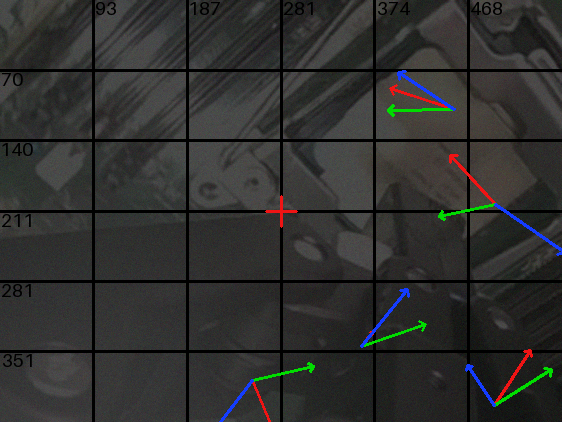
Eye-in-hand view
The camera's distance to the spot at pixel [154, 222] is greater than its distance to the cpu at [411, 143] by 2.7 centimeters.
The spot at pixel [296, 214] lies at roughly 19.1 centimeters from the camera.
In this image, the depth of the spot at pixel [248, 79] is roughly 18.0 centimeters.
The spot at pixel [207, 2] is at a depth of 17.3 centimeters.
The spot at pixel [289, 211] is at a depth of 19.1 centimeters.
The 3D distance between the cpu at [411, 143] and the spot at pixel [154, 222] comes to 7.2 centimeters.
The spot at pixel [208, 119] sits 18.6 centimeters from the camera.
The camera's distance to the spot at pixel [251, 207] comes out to 19.2 centimeters.
